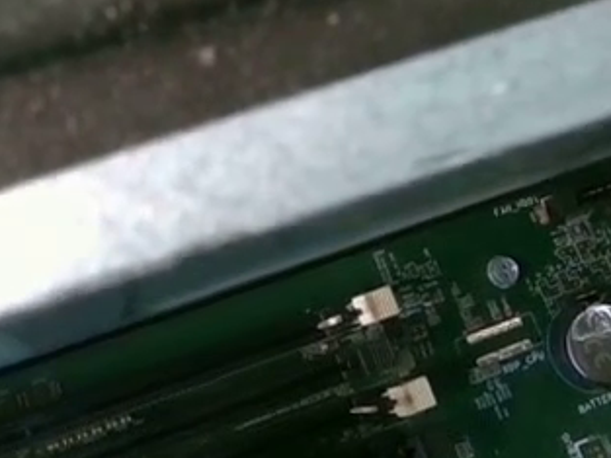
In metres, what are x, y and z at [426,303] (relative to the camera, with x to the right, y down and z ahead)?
(0.028, 0.018, 0.193)

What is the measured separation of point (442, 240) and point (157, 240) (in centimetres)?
17.1

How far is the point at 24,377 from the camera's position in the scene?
0.545 feet

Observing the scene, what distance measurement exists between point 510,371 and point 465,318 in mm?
16

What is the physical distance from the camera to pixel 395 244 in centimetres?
19.5

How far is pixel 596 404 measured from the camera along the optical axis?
198 mm

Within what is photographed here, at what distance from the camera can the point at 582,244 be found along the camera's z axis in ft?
0.679

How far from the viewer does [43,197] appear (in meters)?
0.031

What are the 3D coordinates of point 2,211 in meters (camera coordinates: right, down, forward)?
(-0.012, -0.001, 0.030)

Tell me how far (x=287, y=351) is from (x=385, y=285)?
0.029 meters

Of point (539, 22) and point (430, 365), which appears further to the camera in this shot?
point (430, 365)

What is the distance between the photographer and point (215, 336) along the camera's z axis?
178 mm

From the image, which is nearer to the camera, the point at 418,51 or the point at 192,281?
the point at 418,51

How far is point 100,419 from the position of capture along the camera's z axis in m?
0.167

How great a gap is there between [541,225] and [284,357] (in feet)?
0.247

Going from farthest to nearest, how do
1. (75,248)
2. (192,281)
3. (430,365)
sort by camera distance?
(430,365)
(192,281)
(75,248)

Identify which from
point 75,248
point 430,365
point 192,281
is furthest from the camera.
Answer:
point 430,365

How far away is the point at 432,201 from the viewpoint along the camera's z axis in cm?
18.7

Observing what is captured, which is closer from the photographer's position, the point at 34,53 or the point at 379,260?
the point at 34,53

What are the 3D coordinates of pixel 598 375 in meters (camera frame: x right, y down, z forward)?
(0.067, 0.034, 0.192)

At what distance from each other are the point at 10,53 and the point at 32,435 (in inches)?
5.91

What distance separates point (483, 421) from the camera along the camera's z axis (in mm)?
190

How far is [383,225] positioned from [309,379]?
1.56 inches
